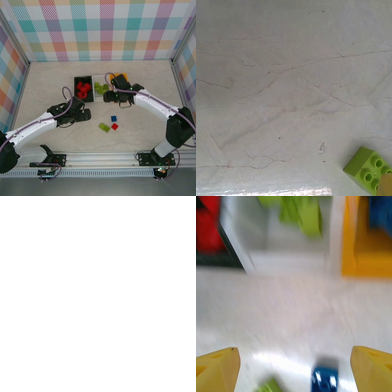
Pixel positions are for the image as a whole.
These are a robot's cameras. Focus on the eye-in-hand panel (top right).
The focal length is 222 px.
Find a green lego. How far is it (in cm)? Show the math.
Location: (369, 169)
Endpoints: (358, 184), (382, 157)
Span in pixels = √((382 − 358)² + (184 − 157)²) = 36 px
Physical span ≈ 3.2 cm
Distance = focal length × physical span / span in pixels = 222 × 3.2 / 36 = 19.7 cm
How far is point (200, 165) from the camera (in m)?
0.184
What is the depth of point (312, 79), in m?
0.207
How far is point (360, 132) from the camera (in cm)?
22.1
